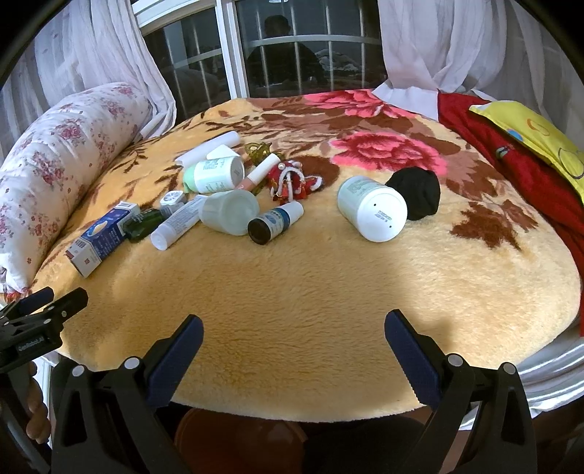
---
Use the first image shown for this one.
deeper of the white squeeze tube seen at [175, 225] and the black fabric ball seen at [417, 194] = white squeeze tube
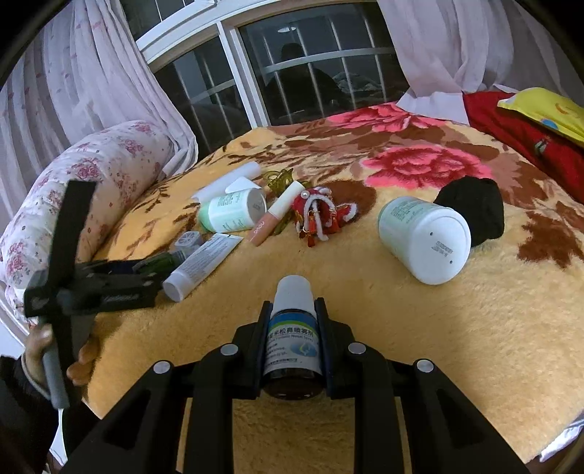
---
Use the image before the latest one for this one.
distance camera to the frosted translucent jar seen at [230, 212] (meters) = 0.190
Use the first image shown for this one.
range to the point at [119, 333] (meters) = 0.138
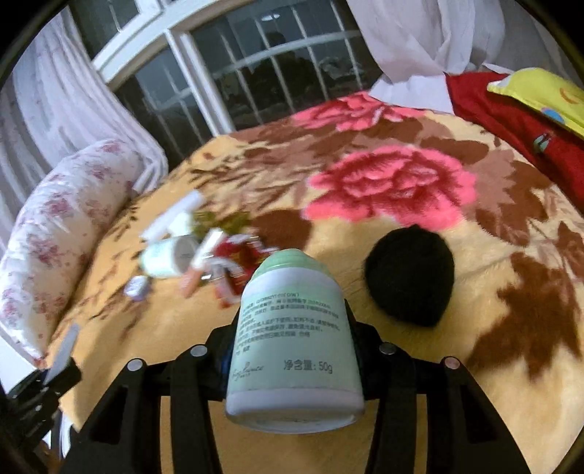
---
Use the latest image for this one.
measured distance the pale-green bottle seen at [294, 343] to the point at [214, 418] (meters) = 0.093
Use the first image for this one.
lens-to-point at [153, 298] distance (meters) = 0.154
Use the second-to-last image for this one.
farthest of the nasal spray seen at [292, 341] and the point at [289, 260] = point at [289, 260]
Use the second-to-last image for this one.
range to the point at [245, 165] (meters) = 0.331
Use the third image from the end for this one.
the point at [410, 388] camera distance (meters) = 0.106
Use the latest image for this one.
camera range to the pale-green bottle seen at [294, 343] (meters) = 0.064
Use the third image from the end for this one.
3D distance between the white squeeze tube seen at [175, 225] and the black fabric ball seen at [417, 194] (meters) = 0.232
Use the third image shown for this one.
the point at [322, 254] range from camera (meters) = 0.197
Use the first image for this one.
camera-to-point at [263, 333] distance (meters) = 0.132
